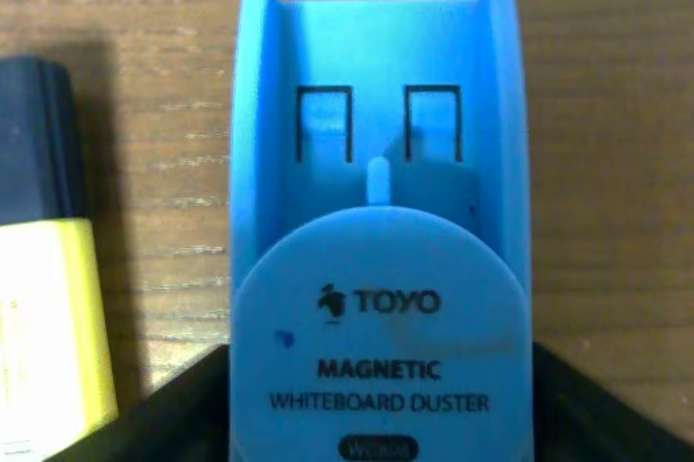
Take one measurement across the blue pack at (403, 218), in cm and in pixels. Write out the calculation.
Actual span ≈ 5.0 cm
Edges: (232, 218), (528, 218)
Apparent span = 528 - 232 = 296 px
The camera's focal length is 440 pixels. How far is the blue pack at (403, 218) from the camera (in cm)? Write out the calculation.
Distance = focal length · actual span / apparent span = 440 · 5.0 / 296 = 7.4 cm
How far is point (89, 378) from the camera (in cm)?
8.7
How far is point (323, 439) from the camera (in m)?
0.070
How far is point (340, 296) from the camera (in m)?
0.070
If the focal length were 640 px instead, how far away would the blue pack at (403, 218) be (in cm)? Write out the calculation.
Distance = focal length · actual span / apparent span = 640 · 5.0 / 296 = 10.8 cm
